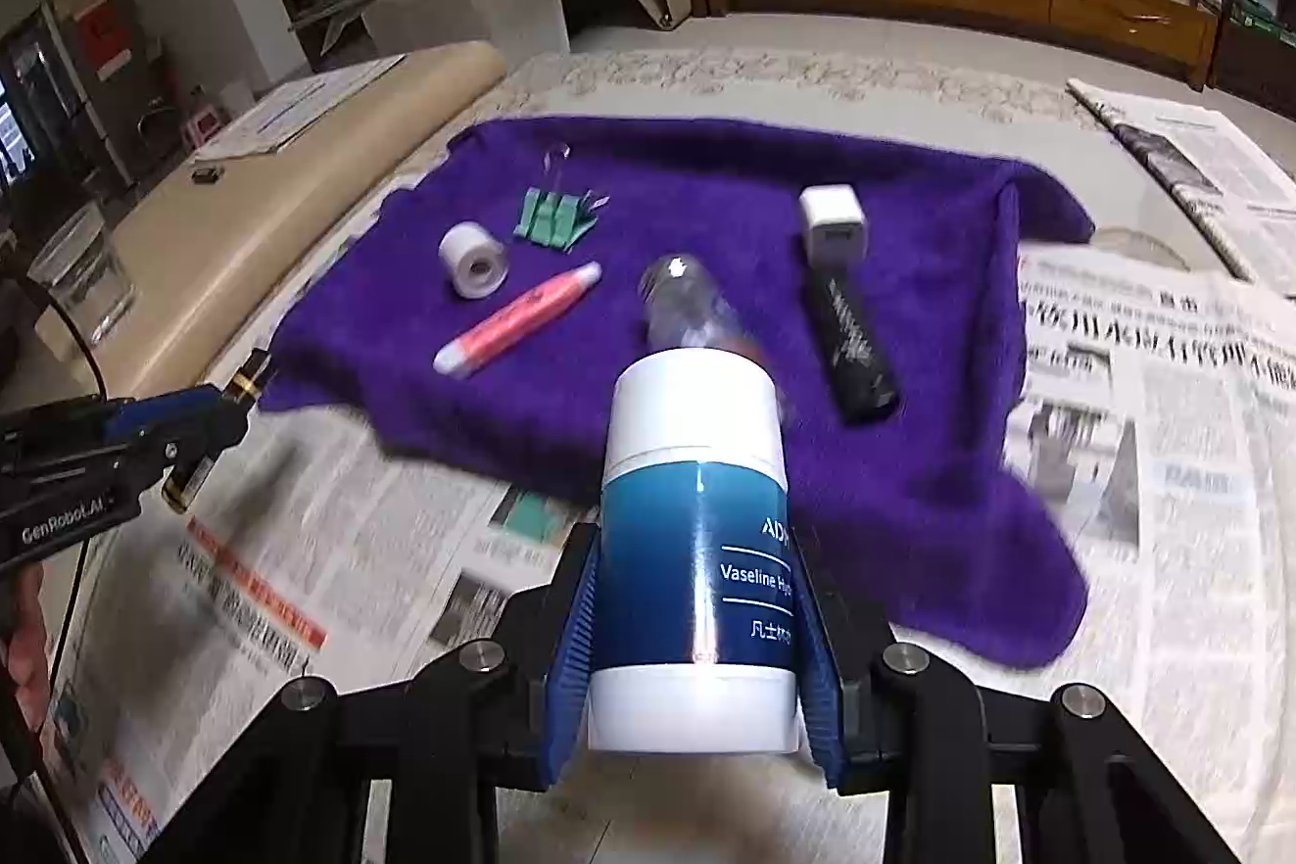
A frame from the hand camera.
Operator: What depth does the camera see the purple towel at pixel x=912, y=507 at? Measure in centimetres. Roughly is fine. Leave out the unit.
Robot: 16
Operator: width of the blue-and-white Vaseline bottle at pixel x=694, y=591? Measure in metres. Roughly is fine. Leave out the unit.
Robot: 0.03
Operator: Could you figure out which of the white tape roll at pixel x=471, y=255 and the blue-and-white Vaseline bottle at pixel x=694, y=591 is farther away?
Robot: white tape roll
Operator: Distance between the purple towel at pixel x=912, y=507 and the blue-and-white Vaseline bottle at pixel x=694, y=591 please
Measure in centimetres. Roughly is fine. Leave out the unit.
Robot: 9
